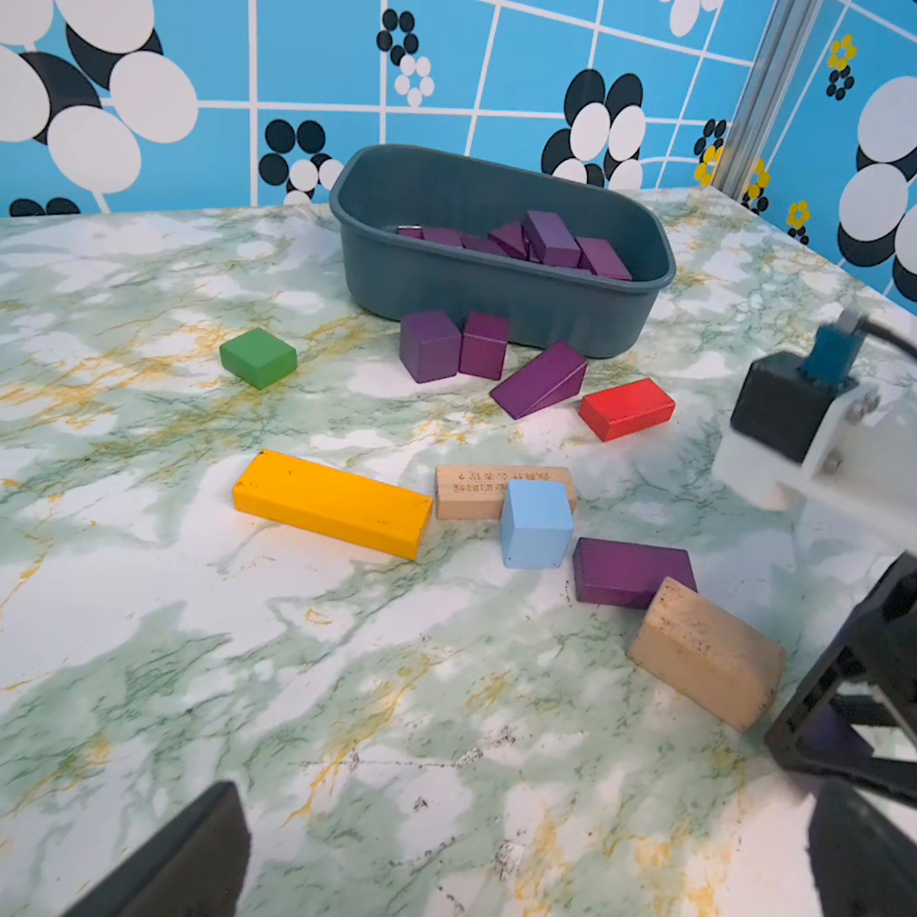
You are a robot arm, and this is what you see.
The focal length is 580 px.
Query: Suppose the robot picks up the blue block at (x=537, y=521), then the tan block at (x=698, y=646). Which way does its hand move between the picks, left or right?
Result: Right
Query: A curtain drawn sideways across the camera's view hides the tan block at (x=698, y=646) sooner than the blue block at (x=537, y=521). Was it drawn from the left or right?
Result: Right
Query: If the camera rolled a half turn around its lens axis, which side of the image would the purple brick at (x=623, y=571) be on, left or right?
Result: Left
